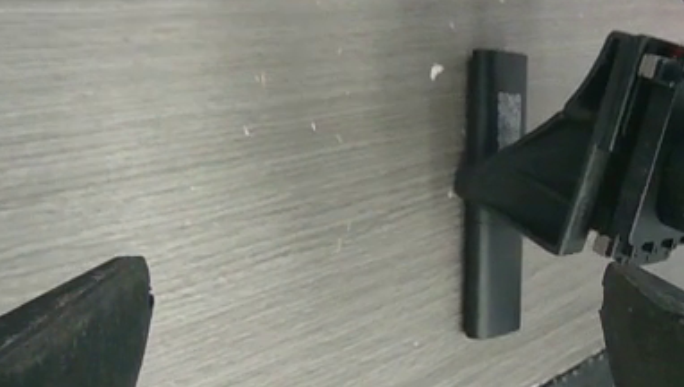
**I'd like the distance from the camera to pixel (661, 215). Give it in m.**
0.32 meters

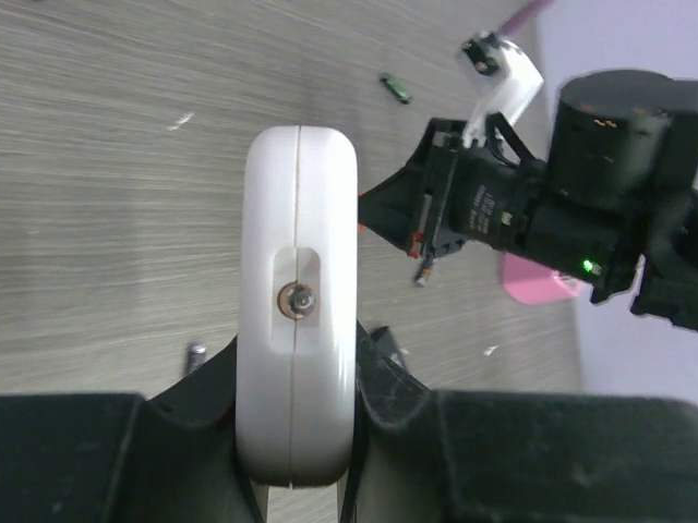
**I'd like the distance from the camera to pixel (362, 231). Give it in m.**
0.45 meters

